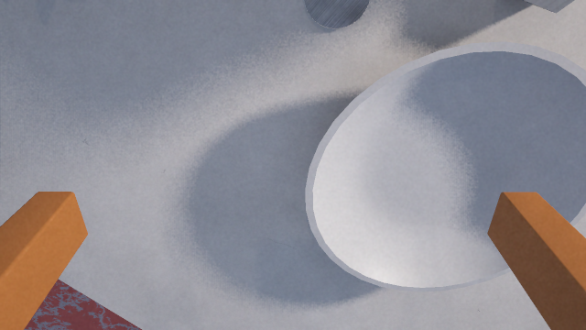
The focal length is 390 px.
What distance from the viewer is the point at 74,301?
1251 mm

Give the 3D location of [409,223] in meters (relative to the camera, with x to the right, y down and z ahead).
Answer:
(0.056, 0.028, 0.187)

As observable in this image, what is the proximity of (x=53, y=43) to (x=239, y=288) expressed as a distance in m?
0.14

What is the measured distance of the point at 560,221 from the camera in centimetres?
8.9

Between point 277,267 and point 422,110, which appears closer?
point 422,110

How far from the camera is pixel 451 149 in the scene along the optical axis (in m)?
0.17

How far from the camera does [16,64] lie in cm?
14.5

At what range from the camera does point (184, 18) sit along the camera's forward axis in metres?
0.14

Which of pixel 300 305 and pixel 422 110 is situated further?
pixel 300 305

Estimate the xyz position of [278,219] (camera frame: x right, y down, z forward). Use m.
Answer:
(-0.007, 0.026, 0.189)

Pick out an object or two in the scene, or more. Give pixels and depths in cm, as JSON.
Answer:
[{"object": "bowl", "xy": [447, 163], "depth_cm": 17.0}]

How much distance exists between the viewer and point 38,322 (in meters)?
1.30

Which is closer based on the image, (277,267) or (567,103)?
(567,103)

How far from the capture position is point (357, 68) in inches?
5.88

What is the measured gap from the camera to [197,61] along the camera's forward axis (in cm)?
14.6

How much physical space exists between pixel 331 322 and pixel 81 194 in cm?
15.5

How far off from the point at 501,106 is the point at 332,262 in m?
0.11

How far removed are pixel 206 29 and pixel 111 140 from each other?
63 mm
